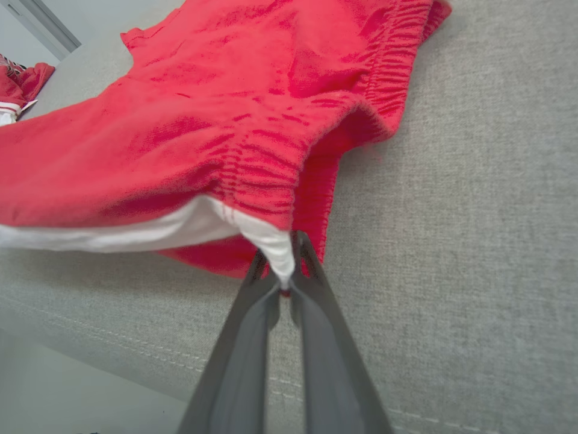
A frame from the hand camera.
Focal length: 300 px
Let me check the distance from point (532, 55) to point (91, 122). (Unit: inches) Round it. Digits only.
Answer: 10
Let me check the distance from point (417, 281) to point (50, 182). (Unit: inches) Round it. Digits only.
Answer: 7
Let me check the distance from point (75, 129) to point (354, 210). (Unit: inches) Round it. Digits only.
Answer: 8
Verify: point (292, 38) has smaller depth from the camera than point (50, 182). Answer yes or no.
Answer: no
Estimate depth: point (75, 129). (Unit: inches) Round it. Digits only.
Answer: 8
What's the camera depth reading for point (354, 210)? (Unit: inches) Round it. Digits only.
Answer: 5
